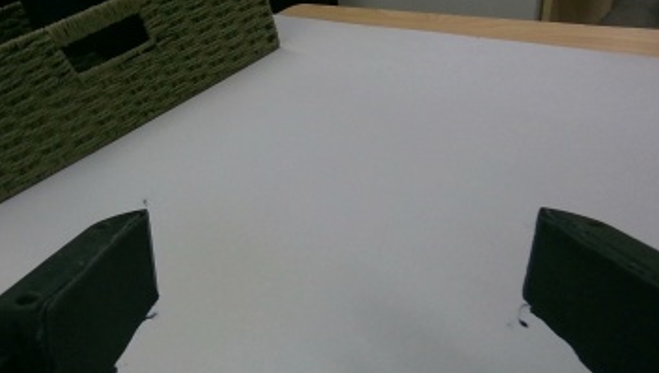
| the spot at (336, 12) vs the spot at (559, 49) depth delta | 25 centimeters |
| measured depth of the spot at (131, 32) | 42 centimeters |
| distance the spot at (387, 317) to the spot at (387, 198) | 9 centimeters |
| the spot at (499, 116)–the spot at (208, 263) distance | 23 centimeters |
| nearer of the spot at (499, 116) and the spot at (208, 263) | The spot at (208, 263) |
| the spot at (387, 317) distance from lens | 20 centimeters |
| the spot at (387, 198) range from camera | 26 centimeters |
